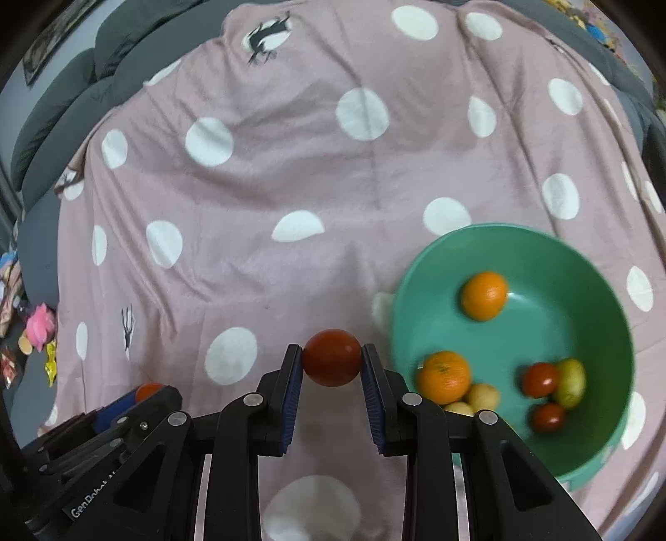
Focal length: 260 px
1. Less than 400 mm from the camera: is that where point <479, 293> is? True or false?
true
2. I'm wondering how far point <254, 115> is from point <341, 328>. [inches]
About 10.7 in apart.
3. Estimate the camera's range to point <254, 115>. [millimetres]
It's about 257 mm away.
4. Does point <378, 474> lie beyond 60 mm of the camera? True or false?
true
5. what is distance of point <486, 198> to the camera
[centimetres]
I'd estimate 31.3 cm.
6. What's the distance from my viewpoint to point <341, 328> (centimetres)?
24.2 cm from the camera.
